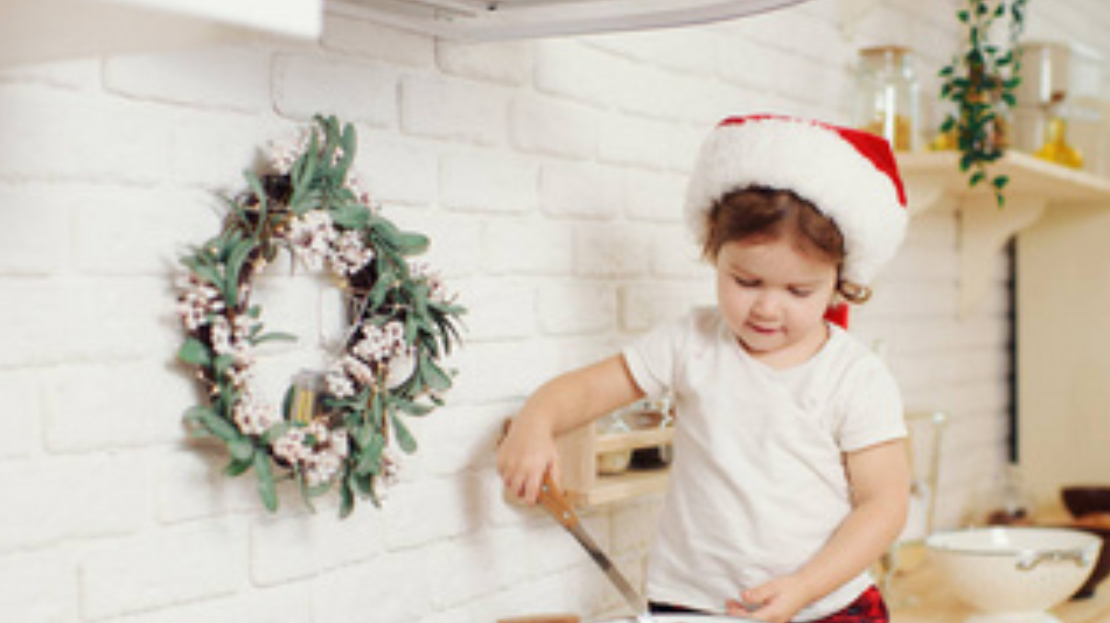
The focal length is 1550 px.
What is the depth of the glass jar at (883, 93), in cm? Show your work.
Edge pixels: (890, 45), (898, 152)
Physical size ≈ 17.2 cm
Apparent size = √((898 - 890)² + (152 - 45)²) = 107 px
Depth = focal length · physical size / apparent size = 1550 · 17.2 / 107 = 249.2 cm
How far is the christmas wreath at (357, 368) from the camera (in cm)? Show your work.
Edge pixels: (337, 117), (340, 516)
Physical size ≈ 36.5 cm
Apparent size = √((340 - 337)² + (516 - 117)²) = 399 px
Depth = focal length · physical size / apparent size = 1550 · 36.5 / 399 = 141.8 cm
